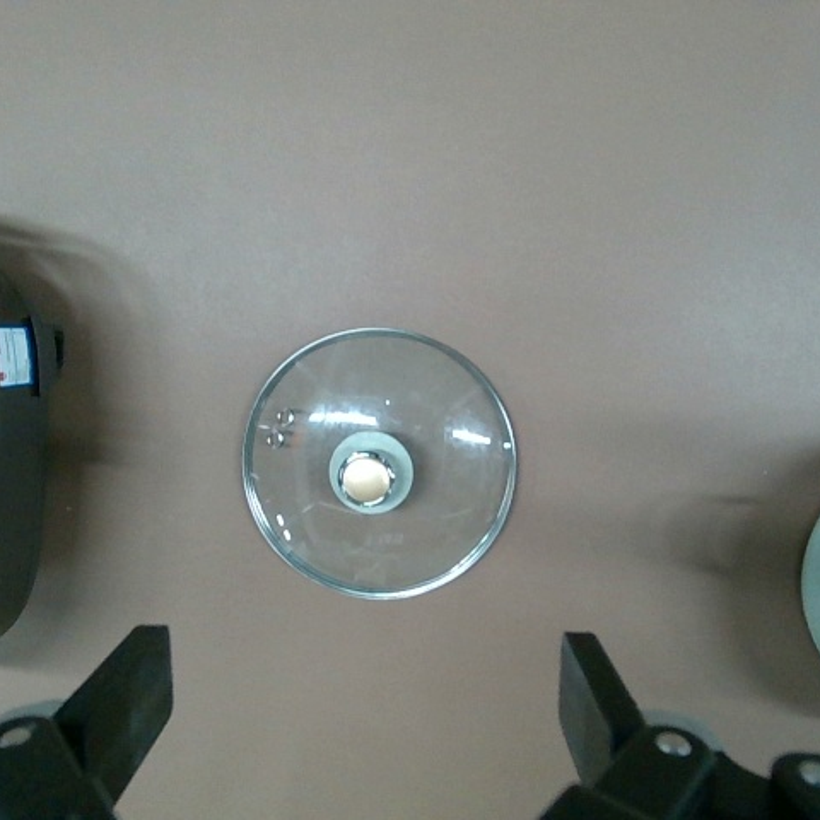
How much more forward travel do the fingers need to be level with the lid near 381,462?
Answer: About 364 millimeters along the axis.
